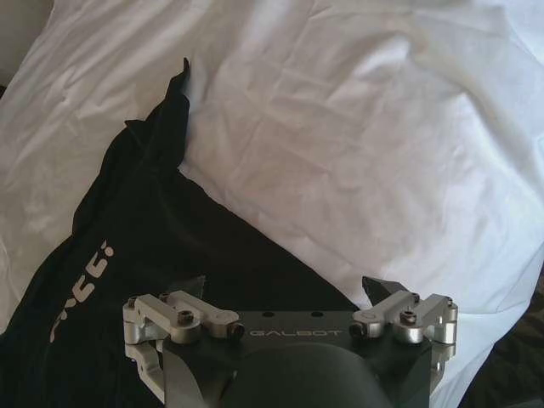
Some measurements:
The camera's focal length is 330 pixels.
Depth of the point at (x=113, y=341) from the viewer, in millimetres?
About 434 millimetres

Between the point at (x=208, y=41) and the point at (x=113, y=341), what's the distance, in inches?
About 17.4 inches

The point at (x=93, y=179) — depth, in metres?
About 0.627 metres

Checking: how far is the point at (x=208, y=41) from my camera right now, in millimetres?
About 490 millimetres

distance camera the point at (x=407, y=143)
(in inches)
About 12.5 inches

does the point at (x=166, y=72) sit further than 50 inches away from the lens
No

